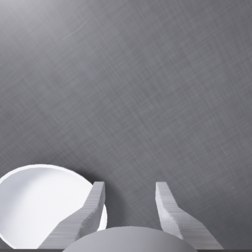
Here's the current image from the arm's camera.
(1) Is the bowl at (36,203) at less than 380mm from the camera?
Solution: yes
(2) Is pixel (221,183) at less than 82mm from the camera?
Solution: no
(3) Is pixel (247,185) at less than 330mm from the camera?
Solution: yes
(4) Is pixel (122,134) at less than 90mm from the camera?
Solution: no
